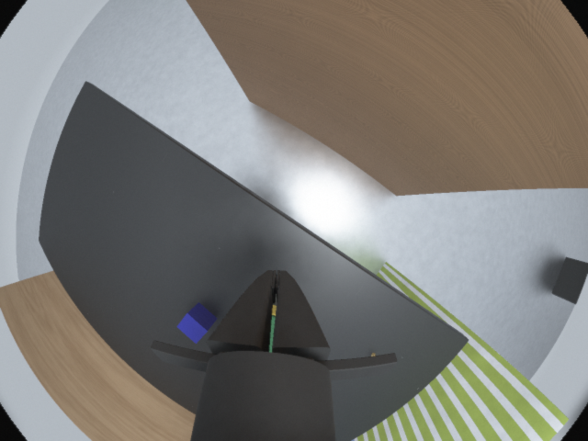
In terms of distance to the camera, between the surface at 447,150 and the cube near 197,322 the larger belongs to the surface at 447,150.
In camera coordinates, the surface at 406,311 has a depth of 0.26 m.
The z-distance from the camera to the surface at 92,282 is 0.30 m.
